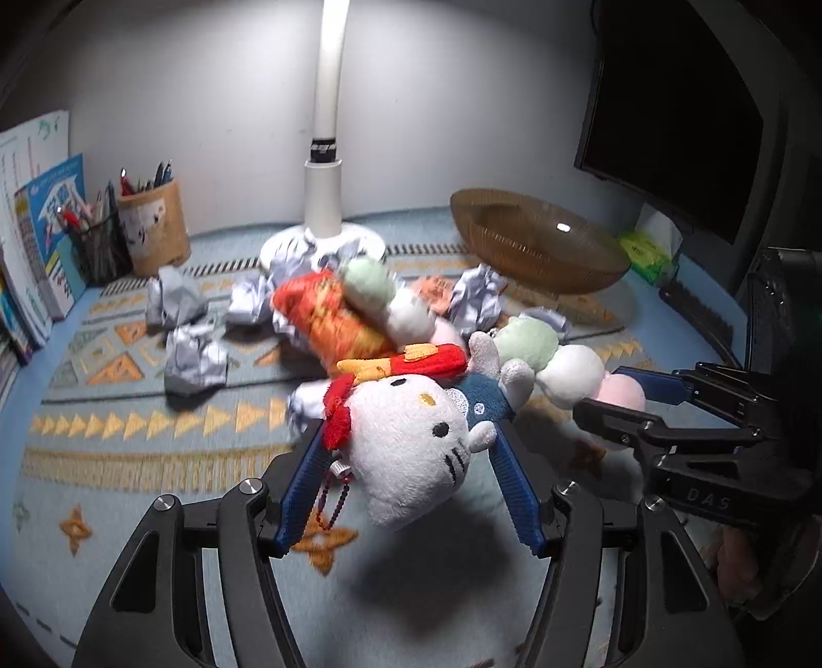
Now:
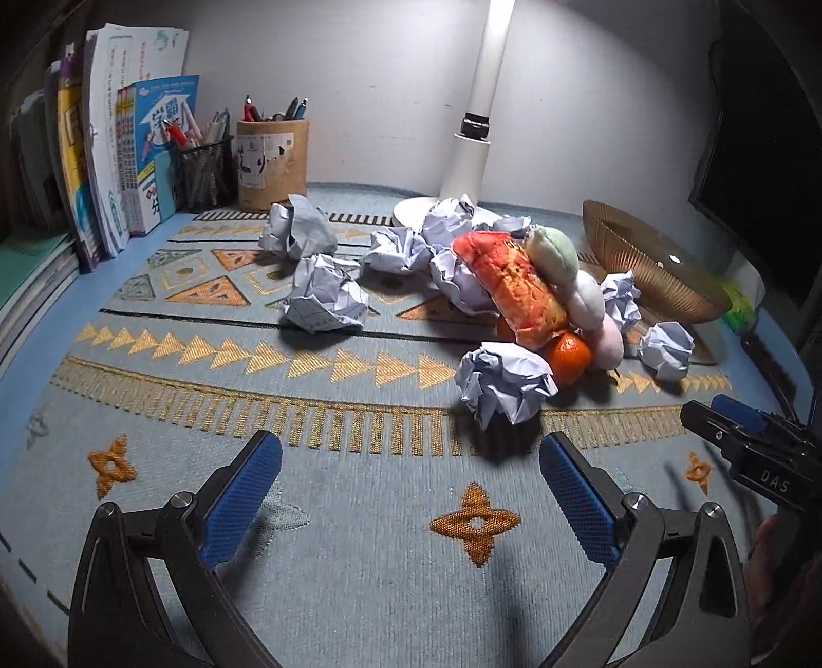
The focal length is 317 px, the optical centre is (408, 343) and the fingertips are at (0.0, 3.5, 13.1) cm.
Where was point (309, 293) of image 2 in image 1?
[173, 367]
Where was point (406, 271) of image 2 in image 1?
[257, 321]
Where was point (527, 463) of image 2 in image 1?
[356, 484]
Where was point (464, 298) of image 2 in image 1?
[299, 340]
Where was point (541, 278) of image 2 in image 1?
[353, 311]
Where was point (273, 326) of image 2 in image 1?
[161, 394]
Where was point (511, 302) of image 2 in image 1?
[320, 345]
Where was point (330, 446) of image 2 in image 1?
[206, 488]
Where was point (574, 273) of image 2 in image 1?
[383, 300]
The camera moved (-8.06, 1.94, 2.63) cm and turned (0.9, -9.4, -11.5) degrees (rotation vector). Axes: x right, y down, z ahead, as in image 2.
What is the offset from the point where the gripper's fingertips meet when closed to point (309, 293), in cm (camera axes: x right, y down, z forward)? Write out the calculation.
Same point in image 1: (173, 367)
Lens distortion: too large to triangulate
Depth by eye ≈ 20.1 cm
Right of the camera ≈ -6.5 cm
Down from the camera ≈ -3.3 cm
From the fingertips = (right, down, depth) − fingertips = (-6.5, -3.3, 20.1) − (0.0, 3.5, 13.1) = (-6.5, -6.8, 7.0) cm
Between the fingers? no
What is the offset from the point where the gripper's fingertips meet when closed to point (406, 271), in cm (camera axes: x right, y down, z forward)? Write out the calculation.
Same point in image 1: (257, 321)
Lens distortion: too large to triangulate
Depth by eye ≈ 24.4 cm
Right of the camera = (x − centre x) × depth / focal length = (406 − 408) × 24.4 / 317 = -0.2 cm
Down from the camera = (y − centre y) × depth / focal length = (271 − 343) × 24.4 / 317 = -5.5 cm
From the fingertips = (right, down, depth) − fingertips = (-0.2, -5.5, 24.4) − (0.0, 3.5, 13.1) = (-0.2, -9.0, 11.3) cm
Between the fingers? no
